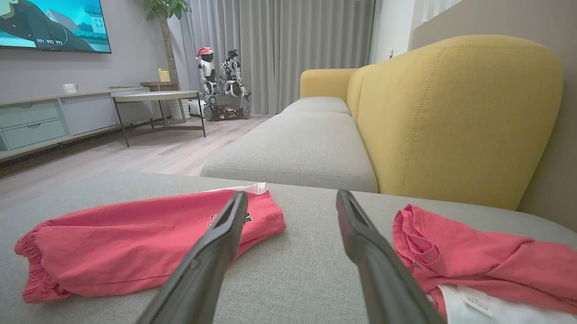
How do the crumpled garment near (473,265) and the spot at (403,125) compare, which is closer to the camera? The crumpled garment near (473,265) is nearer the lens.
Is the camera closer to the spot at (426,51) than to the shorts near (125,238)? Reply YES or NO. NO
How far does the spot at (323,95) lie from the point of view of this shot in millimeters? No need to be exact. About 2763 mm from the camera.
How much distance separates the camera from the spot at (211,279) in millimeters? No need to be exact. Somewhere near 68 mm.
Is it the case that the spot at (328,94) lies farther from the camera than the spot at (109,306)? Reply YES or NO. YES
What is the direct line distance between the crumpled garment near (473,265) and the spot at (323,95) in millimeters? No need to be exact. I get 2807 mm.
